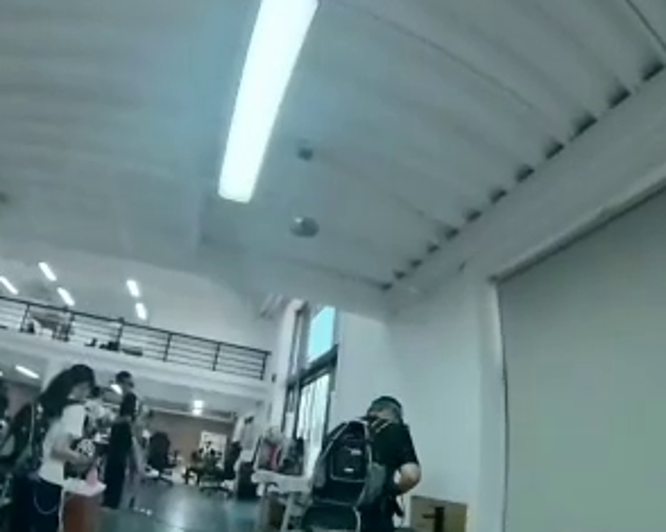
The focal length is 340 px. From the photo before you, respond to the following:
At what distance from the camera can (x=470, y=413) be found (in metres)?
1.986

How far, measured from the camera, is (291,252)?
3.003m

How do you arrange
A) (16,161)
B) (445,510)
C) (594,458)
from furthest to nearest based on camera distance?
(16,161), (445,510), (594,458)

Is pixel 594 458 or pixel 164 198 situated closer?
pixel 594 458

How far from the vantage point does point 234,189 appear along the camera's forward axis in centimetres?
189.5

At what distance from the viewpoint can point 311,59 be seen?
162.3cm

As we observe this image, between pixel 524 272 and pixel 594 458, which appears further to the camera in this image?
pixel 524 272

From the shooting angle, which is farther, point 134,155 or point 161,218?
point 161,218

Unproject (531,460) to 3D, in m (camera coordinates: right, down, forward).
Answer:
(1.201, 1.061, 1.669)

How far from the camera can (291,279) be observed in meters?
3.040

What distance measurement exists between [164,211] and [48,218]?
108.3cm

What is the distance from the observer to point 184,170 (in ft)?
7.300

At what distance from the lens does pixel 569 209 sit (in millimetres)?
1888

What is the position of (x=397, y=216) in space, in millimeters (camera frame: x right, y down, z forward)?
(459, -361, 2531)

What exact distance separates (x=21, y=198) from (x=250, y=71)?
7.964 ft

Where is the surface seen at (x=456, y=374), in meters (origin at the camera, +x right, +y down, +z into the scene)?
(0.864, 0.713, 2.239)

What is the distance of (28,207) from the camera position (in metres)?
2.401

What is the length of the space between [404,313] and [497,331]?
974 mm

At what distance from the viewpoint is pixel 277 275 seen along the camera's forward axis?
300.7 centimetres

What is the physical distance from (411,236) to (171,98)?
6.102 ft

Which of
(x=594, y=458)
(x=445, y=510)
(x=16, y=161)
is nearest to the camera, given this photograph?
(x=594, y=458)

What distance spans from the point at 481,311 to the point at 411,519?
153.9cm

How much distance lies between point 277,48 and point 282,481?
109.91 inches
